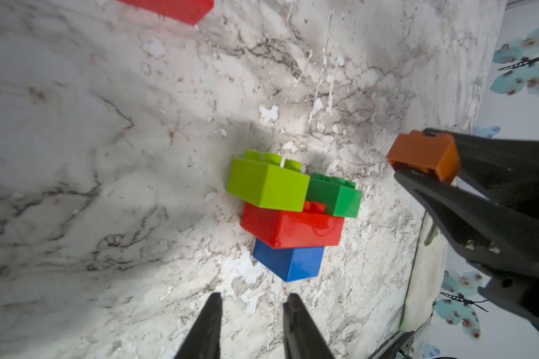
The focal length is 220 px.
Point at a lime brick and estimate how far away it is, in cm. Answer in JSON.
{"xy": [271, 186], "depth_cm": 10.2}
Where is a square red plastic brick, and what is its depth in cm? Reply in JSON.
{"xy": [183, 1], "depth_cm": 8.1}
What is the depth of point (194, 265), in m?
0.122
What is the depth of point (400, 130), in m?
0.256
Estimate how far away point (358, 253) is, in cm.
24.5
